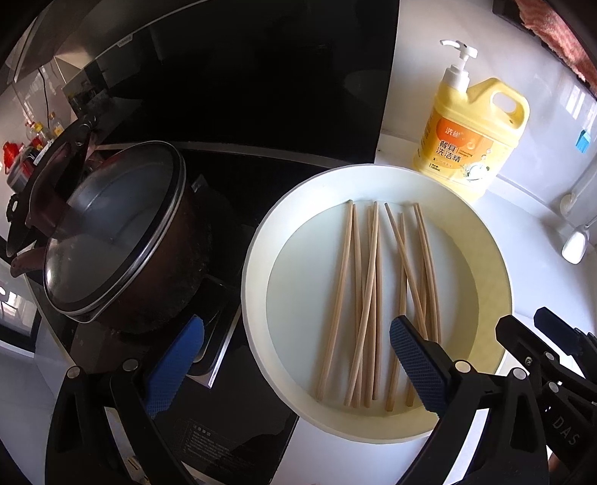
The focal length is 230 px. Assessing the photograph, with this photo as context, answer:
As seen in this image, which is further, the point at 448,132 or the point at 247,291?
the point at 448,132

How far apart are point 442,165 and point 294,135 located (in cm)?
23.4

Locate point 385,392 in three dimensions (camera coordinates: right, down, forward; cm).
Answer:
(8.8, 14.9, 18.7)

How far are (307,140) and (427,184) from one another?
0.20 m

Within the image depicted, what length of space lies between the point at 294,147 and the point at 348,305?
26.9 cm

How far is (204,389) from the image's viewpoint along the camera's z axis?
8.42 inches

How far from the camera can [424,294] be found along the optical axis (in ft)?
0.76

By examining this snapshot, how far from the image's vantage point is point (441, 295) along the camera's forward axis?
0.23 meters

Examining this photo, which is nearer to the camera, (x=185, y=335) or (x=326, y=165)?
(x=185, y=335)

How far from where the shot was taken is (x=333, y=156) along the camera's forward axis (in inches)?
14.19

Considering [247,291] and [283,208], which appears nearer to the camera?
[247,291]

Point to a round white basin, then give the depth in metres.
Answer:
(255, 263), 0.217 metres

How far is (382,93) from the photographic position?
240 millimetres

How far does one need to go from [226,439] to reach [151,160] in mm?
318

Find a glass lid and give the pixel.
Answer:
(111,233)

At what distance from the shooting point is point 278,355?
0.695ft

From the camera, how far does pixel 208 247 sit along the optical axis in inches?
8.69

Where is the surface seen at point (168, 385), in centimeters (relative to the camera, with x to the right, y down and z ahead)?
(-4.9, 5.3, 6.5)

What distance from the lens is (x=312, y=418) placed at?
136 millimetres
